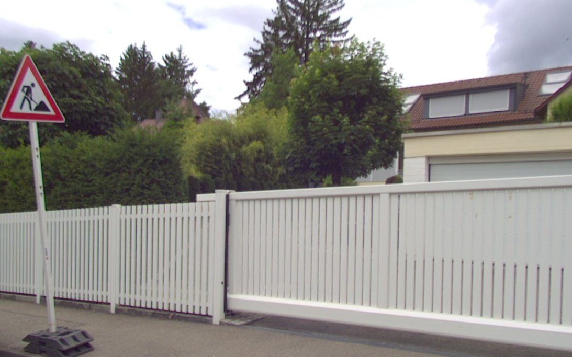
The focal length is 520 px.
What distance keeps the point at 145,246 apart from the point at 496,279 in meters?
4.79

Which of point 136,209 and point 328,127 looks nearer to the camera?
point 136,209

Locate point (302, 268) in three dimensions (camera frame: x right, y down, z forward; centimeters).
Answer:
(19, 107, 631)

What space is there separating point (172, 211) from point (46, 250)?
3.36m

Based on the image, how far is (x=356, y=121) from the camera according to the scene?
15726 millimetres

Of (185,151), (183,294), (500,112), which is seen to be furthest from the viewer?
(500,112)

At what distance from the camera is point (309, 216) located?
20.7ft

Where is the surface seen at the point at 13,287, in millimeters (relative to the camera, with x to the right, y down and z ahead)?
(-5186, 2003, 9454)

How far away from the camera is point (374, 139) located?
15.1 metres

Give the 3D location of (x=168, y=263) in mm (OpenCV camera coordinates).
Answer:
(-1689, 1177, 7305)

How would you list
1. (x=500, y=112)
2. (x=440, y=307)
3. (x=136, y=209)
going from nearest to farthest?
(x=440, y=307)
(x=136, y=209)
(x=500, y=112)

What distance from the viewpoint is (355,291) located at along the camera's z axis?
5.88 m

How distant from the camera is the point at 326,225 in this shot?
20.2 ft

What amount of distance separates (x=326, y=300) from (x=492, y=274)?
1.90 m

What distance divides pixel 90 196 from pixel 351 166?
7.81 metres

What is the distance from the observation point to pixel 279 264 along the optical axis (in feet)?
21.3

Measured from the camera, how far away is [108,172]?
890cm

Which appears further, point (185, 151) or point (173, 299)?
point (185, 151)

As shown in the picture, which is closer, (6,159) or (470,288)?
(470,288)

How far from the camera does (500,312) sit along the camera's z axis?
509cm

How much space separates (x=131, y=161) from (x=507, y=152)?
24.6 ft

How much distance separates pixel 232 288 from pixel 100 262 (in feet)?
8.46

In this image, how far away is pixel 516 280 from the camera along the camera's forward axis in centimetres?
505
